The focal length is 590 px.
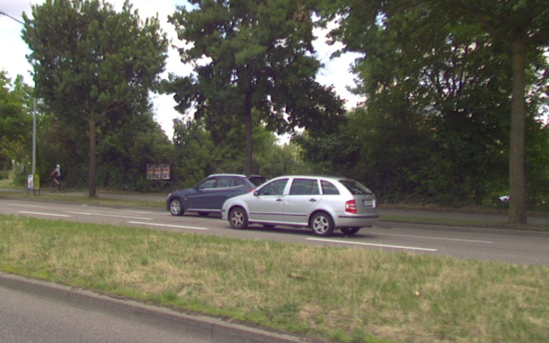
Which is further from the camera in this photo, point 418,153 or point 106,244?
point 418,153

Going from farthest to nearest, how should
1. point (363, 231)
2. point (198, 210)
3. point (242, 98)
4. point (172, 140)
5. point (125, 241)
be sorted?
1. point (172, 140)
2. point (242, 98)
3. point (198, 210)
4. point (363, 231)
5. point (125, 241)

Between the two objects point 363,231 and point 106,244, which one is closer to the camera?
point 106,244

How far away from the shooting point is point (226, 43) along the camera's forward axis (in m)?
21.0

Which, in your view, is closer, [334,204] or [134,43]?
[334,204]

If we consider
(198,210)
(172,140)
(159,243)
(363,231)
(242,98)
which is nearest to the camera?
(159,243)

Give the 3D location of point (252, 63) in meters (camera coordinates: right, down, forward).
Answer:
(-0.80, -3.64, 20.21)

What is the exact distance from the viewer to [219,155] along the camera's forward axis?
32.5 m

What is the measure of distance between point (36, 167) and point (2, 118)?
24.1 ft

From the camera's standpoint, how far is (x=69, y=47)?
27.9m

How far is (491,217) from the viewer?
22.0 metres

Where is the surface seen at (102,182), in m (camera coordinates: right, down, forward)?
(-11.07, 0.69, 36.57)

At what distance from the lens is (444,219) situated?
21078 mm

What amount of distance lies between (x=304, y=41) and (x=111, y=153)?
58.1 ft

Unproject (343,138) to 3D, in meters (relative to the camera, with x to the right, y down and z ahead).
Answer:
(3.29, -1.58, 29.34)

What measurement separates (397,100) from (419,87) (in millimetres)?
1283

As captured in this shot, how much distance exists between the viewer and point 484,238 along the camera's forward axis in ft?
51.5

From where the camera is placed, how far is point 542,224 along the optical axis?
773 inches

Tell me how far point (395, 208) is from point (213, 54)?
1175 cm

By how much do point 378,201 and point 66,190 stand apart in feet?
89.4

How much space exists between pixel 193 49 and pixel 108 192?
15.8 meters

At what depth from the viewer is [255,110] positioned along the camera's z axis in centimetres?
2688

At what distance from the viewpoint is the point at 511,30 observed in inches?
720
